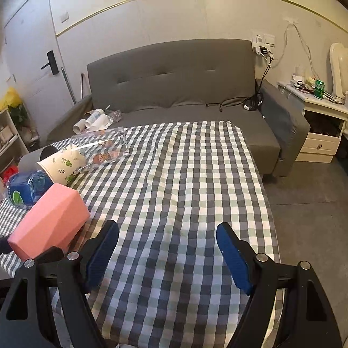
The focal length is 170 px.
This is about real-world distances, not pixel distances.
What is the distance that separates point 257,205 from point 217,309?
5.12 inches

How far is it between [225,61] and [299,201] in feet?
3.054

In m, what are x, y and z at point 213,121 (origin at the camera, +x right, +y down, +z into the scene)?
(0.088, -0.115, 0.349)

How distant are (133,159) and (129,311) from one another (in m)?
0.240

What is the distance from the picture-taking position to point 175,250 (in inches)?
6.28

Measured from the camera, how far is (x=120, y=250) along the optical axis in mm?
166

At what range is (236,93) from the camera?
2.983 feet

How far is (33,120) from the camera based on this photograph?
1.421 metres

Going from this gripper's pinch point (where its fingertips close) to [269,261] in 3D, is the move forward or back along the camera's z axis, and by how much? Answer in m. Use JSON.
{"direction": "back", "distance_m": 0.062}

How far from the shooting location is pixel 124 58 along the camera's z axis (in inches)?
35.07

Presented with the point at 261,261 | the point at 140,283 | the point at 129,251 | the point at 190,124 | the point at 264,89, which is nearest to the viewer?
the point at 261,261

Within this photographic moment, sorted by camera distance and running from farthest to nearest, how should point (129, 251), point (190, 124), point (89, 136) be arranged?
point (190, 124)
point (89, 136)
point (129, 251)

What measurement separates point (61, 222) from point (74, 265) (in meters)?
0.105

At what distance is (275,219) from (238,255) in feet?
2.559

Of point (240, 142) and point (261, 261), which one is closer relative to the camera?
point (261, 261)

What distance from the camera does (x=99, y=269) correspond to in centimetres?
7.0

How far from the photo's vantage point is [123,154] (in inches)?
11.23

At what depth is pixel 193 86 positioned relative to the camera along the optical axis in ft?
3.082

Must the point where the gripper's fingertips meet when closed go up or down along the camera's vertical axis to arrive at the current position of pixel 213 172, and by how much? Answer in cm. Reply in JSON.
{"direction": "up", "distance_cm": 4.3}

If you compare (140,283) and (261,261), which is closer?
(261,261)

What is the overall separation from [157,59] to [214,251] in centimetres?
110.5

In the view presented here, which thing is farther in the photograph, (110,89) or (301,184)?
(110,89)

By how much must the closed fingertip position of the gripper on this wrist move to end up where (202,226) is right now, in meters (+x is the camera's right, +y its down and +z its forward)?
(0.036, 0.017, 0.050)

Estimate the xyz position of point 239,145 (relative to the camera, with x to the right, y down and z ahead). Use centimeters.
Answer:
(11.8, -5.2, 28.0)

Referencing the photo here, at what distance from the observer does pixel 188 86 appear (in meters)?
0.945

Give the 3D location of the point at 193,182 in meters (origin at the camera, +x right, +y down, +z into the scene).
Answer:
(0.027, 0.011, 0.229)

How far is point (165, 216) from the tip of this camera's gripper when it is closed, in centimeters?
6.3
